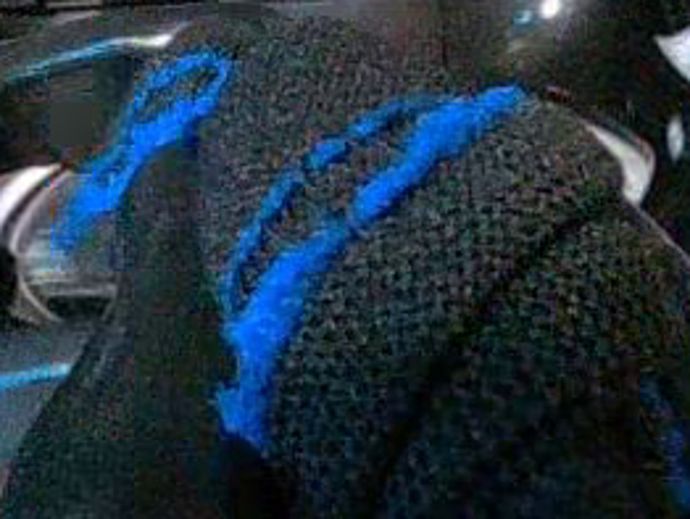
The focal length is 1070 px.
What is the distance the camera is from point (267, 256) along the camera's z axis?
6.3cm

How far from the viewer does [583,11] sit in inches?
27.94

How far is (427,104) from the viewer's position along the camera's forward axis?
0.220 ft

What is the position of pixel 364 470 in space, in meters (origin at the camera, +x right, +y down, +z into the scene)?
(0.001, 0.011, 0.058)

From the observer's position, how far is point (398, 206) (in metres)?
0.062

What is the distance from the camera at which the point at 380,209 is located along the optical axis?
0.062 m

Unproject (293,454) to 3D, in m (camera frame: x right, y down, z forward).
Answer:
(-0.003, 0.011, 0.060)

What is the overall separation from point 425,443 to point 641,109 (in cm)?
63.0

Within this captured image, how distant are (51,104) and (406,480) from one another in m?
0.140

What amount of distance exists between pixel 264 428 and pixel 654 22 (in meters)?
0.665

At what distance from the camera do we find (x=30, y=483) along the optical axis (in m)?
0.061

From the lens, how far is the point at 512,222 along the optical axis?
6.1 centimetres

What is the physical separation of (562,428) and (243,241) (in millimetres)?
21

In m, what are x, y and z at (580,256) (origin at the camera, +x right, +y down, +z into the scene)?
(0.013, 0.000, 0.062)

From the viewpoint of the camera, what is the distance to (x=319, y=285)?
0.200ft

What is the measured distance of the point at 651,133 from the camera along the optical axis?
0.647 metres
